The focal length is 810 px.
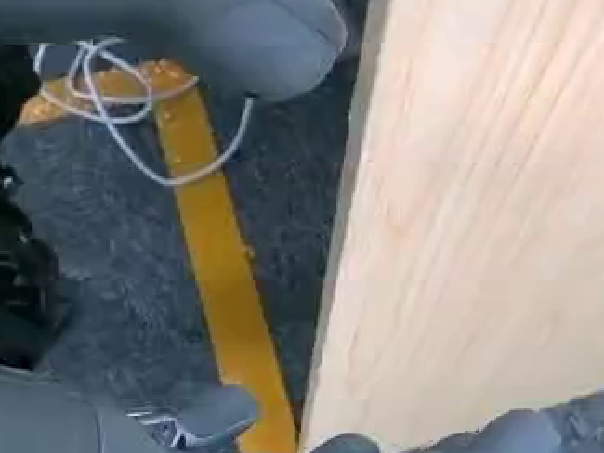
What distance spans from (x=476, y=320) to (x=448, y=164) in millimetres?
217

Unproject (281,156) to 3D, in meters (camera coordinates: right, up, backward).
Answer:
(-0.022, 0.081, -0.940)

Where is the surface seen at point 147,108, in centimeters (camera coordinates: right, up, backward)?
(-17.5, 13.5, -93.5)

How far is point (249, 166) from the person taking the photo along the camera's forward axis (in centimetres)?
92.6

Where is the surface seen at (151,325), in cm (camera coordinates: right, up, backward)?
(-15.0, -10.0, -81.9)

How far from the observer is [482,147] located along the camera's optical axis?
353mm

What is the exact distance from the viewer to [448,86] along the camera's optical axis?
12.11 inches

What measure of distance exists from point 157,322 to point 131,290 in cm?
4.4

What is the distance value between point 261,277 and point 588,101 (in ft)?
1.812

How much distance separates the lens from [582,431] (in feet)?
2.726

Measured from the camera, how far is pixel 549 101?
339 millimetres

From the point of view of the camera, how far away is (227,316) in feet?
2.742

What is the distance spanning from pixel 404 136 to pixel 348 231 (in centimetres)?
7.1

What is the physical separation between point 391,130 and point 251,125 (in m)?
0.643

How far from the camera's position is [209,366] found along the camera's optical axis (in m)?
0.807

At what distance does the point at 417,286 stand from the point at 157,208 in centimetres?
47.7

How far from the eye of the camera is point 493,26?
285 mm

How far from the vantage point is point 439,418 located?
0.739 metres
